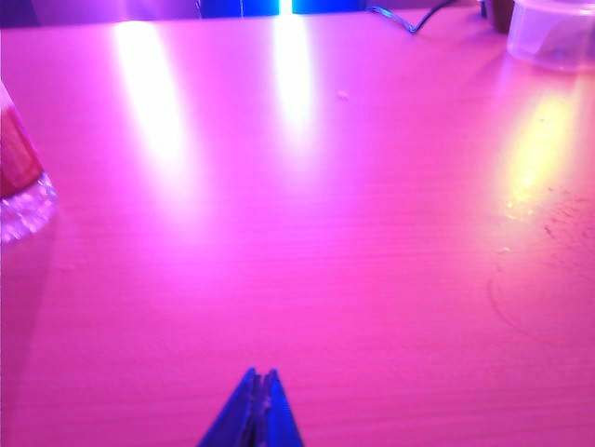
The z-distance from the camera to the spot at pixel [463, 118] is 44.8 cm.
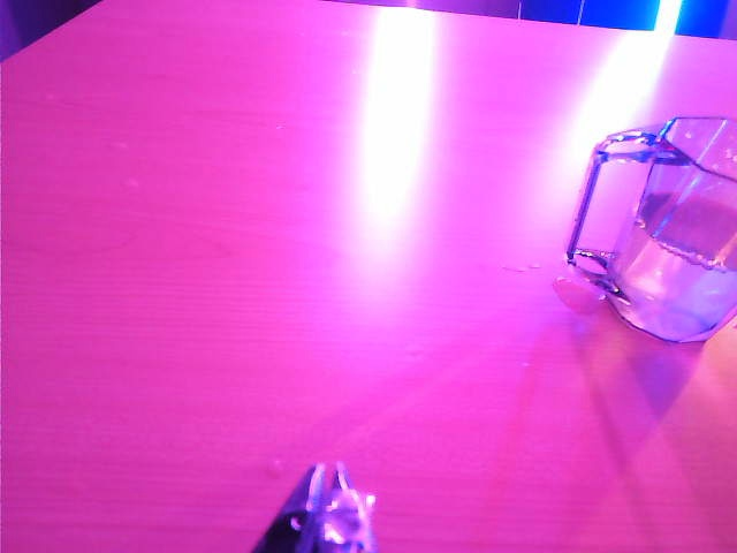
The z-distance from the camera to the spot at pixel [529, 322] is 30.0 cm.
